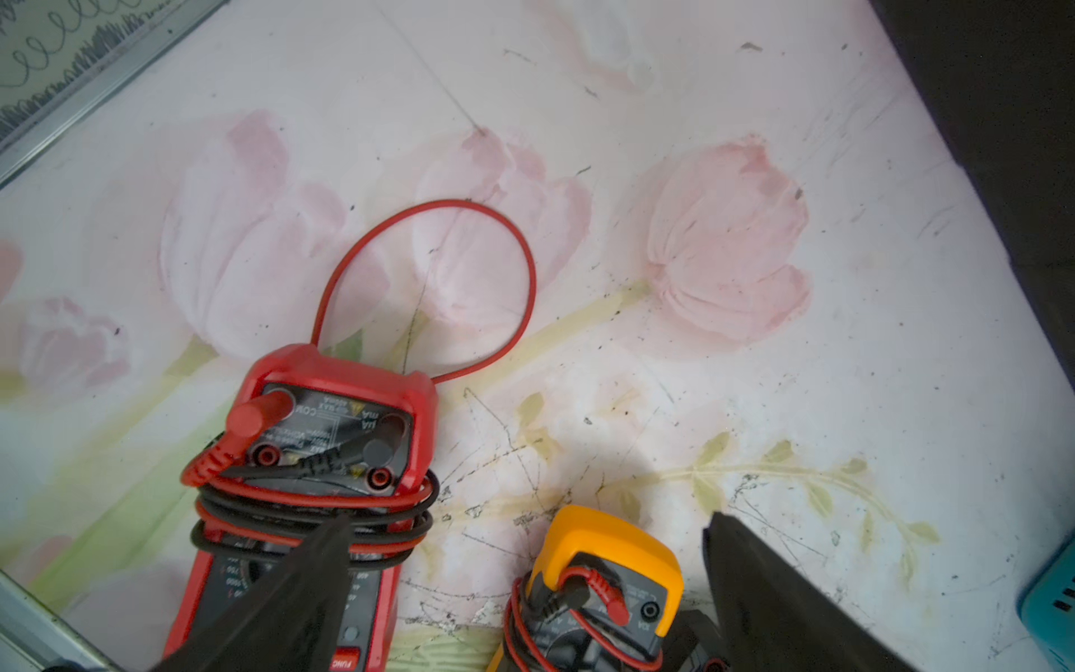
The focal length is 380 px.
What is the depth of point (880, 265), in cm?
23.7
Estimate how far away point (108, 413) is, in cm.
17.6
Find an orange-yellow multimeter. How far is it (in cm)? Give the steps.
Position in the image: (595, 600)
Endpoints: (516, 582), (668, 631)
Span in the image = √((668 − 516)² + (631 − 582)²) = 160 px
Actual span ≈ 7.5 cm
Distance = focal length × actual span ÷ span in the image = 380 × 7.5 ÷ 160 = 17.8 cm
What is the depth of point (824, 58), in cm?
22.3
